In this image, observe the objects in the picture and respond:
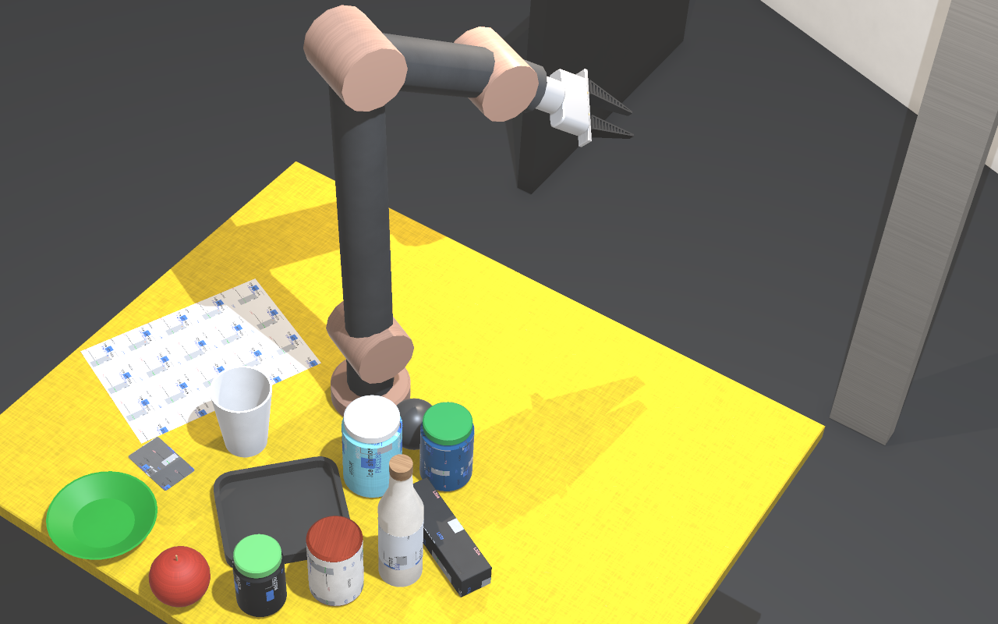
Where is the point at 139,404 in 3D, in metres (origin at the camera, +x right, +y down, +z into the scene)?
(-0.529, 0.136, 2.470)

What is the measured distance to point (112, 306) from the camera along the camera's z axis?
12.548 feet

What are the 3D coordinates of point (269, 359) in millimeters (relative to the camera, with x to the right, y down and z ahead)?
(-348, 71, 2543)

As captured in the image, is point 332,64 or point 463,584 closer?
point 332,64

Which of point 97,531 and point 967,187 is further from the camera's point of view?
point 967,187

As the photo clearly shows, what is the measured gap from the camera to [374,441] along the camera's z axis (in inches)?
89.80

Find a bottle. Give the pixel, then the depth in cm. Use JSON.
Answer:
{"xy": [400, 526], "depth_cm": 217.2}

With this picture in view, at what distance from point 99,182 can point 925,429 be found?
2041 mm

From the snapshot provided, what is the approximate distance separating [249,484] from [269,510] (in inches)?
2.14

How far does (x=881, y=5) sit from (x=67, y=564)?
8.159ft

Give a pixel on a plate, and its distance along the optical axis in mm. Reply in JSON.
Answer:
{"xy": [101, 515], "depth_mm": 2326}

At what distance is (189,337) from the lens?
2.566 meters

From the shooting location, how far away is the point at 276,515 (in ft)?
7.679

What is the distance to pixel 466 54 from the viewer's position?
2.175 m

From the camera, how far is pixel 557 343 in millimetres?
2592

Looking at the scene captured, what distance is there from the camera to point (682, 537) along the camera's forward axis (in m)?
2.349

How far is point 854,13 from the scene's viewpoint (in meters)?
4.463

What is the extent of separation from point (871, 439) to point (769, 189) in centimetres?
80.9

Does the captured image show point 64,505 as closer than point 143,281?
Yes
